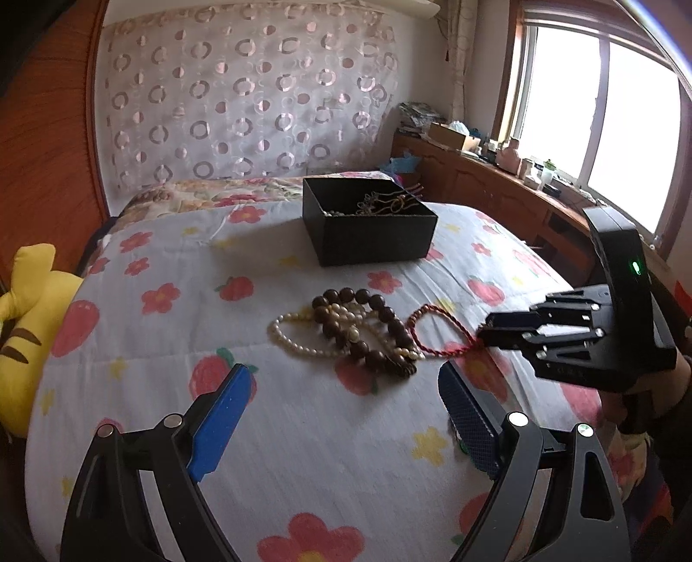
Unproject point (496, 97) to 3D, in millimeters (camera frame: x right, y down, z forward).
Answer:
(1145, -1496, 1354)

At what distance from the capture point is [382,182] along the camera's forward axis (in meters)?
0.353

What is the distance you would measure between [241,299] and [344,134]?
2.093m

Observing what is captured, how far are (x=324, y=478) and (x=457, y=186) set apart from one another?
1814 mm

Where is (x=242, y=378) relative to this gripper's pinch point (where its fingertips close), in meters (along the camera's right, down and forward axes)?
(-0.043, 0.001, -0.028)

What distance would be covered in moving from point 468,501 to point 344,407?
10.4 cm

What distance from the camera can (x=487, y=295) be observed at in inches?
10.68

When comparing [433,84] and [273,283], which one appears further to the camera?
[433,84]

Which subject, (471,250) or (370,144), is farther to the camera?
(370,144)

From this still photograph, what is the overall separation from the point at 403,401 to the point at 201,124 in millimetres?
2095

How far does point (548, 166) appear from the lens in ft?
3.784

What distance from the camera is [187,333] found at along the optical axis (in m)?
0.185

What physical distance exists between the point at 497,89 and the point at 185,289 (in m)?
2.299

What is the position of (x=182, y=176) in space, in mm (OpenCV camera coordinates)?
(-1242, -894, 1604)

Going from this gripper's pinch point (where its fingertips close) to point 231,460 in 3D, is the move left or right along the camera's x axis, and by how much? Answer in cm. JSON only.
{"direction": "left", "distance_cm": 6.6}

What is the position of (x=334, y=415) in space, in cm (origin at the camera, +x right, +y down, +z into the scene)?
(-0.7, 7.6, 15.4)

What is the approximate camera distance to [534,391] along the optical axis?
0.574ft

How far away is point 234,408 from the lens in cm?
9.1

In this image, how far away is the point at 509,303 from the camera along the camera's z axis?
10.41 inches

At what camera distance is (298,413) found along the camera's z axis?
6.00 inches

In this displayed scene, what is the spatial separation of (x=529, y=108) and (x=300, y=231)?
2157 millimetres

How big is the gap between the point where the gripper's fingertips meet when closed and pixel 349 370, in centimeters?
5.5

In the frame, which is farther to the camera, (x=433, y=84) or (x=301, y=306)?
(x=433, y=84)

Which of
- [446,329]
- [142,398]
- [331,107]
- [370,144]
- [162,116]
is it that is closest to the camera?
[142,398]

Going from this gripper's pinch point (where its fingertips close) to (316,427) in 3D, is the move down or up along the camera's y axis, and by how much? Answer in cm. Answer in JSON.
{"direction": "down", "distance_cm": 4.6}

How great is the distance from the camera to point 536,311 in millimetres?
192

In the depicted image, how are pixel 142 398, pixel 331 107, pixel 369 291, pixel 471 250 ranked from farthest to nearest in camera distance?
pixel 331 107 → pixel 471 250 → pixel 369 291 → pixel 142 398
